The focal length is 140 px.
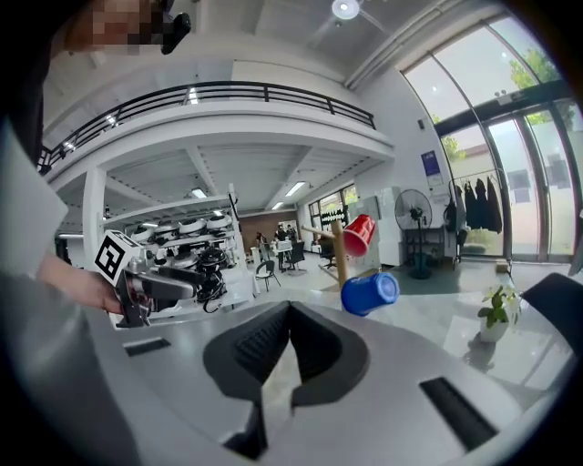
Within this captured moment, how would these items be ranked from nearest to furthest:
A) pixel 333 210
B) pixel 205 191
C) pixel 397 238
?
pixel 397 238, pixel 205 191, pixel 333 210

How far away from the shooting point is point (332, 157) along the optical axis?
290.4 cm

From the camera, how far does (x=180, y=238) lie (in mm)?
1294

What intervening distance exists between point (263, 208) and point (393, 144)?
15.107 ft

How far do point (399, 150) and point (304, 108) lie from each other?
228.1 centimetres

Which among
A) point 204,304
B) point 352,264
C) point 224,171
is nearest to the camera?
point 204,304

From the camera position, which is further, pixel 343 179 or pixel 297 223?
pixel 297 223

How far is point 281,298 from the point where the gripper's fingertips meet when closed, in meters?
0.628

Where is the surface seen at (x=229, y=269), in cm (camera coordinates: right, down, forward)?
(-75.1, 40.9, 146.2)

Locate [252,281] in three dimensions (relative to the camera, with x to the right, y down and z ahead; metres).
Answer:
(-0.845, 0.962, 2.634)

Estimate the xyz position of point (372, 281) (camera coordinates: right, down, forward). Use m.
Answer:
(0.113, 0.069, 0.177)

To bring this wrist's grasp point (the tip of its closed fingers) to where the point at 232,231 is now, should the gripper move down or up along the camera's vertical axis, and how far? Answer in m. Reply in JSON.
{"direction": "up", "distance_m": 0.084}

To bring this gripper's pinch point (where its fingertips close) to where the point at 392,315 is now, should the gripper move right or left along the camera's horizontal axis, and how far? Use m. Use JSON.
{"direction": "right", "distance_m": 0.339}

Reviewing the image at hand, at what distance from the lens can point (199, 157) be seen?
1.821 m

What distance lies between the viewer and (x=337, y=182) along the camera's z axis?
431.8 cm

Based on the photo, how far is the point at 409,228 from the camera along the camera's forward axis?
87.96 inches

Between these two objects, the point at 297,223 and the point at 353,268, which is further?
the point at 297,223

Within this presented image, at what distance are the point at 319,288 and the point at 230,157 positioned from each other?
3188 mm

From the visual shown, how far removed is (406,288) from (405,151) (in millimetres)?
2744

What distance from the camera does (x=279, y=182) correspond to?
155.10 inches

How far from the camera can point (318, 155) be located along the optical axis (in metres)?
2.755

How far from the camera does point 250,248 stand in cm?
513.5

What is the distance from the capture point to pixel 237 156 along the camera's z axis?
2281mm

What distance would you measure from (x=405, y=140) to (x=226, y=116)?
3.374 m

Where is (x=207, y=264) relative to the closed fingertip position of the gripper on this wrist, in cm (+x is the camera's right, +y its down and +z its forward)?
(-92.9, 27.0, 120.3)

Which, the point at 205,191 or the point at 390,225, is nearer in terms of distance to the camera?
the point at 390,225

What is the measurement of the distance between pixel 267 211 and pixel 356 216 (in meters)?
3.289
